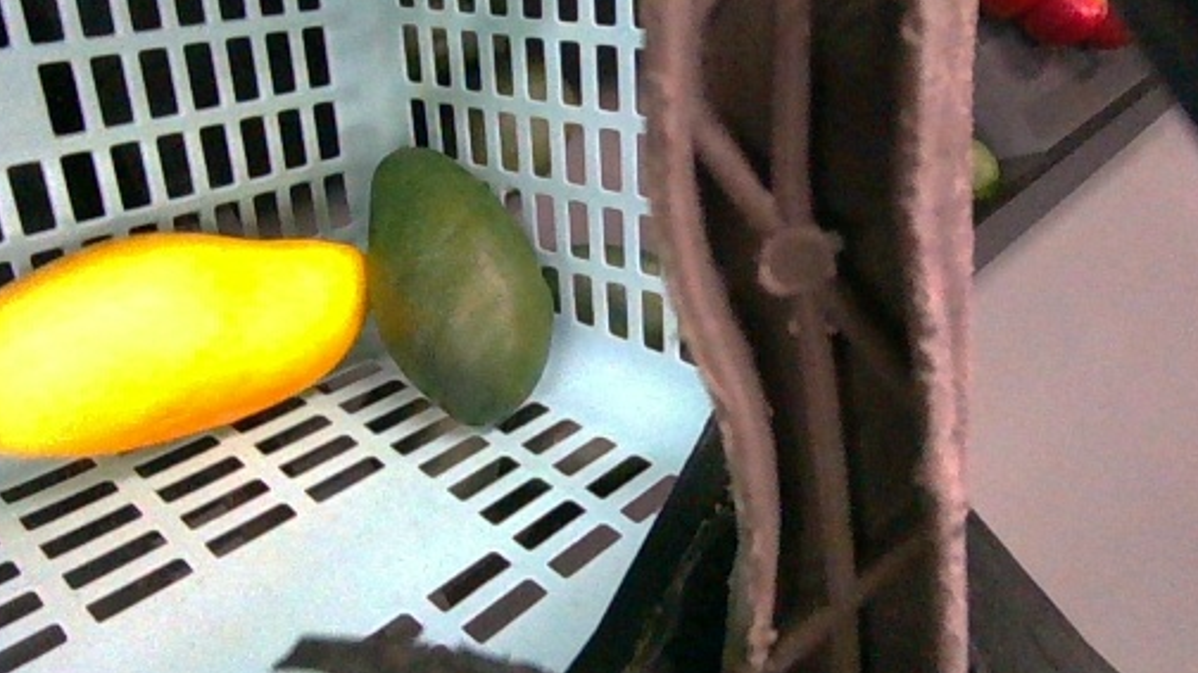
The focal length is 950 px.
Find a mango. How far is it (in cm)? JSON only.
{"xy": [155, 341], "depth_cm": 26.4}
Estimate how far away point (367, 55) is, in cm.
33.7
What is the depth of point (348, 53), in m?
0.333
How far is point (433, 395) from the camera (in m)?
0.305
